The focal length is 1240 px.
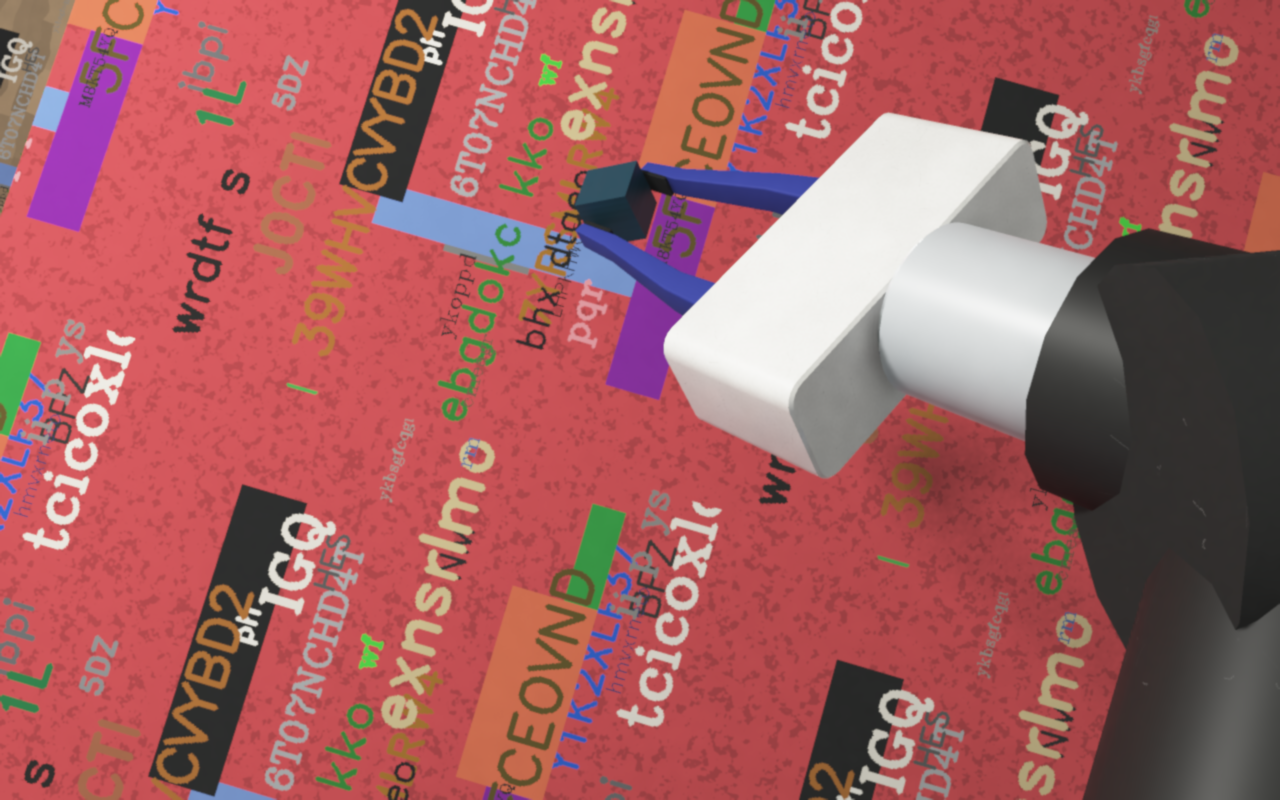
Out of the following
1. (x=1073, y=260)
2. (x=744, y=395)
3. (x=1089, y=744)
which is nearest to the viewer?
(x=1073, y=260)

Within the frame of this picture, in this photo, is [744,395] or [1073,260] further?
[744,395]

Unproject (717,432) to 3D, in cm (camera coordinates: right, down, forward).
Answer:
(4.1, 1.7, 64.8)

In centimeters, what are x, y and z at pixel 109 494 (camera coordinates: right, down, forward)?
(-27.7, 4.9, 64.5)

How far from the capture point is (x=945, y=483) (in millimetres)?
645

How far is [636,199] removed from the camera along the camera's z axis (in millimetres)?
490

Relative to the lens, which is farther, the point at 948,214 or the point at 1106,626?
the point at 1106,626

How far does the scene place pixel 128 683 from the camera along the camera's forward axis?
2.086 feet

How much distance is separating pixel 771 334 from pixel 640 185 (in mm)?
140

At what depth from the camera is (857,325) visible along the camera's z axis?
0.369 meters

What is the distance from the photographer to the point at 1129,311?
0.298 meters

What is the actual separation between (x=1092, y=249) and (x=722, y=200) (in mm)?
274

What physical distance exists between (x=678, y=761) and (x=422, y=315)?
0.876 ft

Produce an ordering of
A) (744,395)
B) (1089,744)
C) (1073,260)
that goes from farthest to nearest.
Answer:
1. (1089,744)
2. (744,395)
3. (1073,260)

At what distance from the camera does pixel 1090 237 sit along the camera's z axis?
658mm

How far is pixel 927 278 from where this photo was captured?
36.2cm

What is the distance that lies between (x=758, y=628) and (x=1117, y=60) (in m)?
0.361

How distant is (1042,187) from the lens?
0.661m

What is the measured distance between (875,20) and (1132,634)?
1.499ft

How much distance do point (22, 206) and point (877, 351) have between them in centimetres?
49.9

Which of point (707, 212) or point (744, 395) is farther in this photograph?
point (707, 212)

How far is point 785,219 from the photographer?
0.414 meters

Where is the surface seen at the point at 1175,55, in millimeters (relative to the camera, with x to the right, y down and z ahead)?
(289, -186, 668)
